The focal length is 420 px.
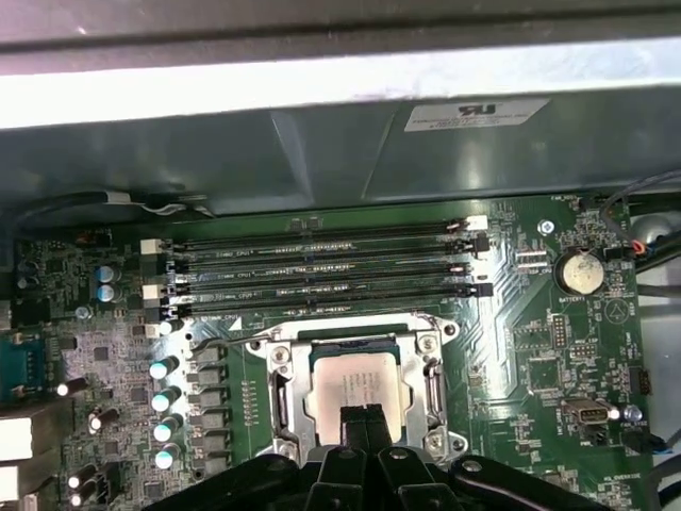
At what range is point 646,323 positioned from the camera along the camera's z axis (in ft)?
0.730

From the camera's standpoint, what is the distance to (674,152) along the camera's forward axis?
14.9cm

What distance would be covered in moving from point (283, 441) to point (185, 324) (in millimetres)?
72

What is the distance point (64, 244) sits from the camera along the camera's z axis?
20.4 cm

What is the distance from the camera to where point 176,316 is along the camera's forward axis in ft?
0.628

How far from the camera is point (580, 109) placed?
98 mm

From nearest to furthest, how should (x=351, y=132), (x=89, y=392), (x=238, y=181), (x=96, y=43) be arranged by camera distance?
(x=96, y=43)
(x=351, y=132)
(x=238, y=181)
(x=89, y=392)

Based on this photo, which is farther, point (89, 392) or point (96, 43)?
point (89, 392)

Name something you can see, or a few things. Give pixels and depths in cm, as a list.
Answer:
- pale square metal-topped cpu [359, 382]: 19.6 cm
- thin silvery cpu cover [285, 374]: 20.0 cm
- grey sheet-metal case wall [319, 150]: 12.0 cm

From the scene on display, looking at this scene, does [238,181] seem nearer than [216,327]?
Yes

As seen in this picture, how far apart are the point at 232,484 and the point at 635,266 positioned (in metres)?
0.224

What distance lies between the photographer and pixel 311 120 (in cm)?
9.8

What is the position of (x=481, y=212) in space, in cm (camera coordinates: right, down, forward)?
(7.0, -2.3, 20.7)

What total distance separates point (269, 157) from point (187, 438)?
5.83 inches

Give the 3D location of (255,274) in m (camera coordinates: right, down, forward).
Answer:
(-0.040, 0.007, 0.204)

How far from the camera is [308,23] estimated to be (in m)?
0.057

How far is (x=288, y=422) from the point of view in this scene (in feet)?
0.647

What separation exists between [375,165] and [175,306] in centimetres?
11.5
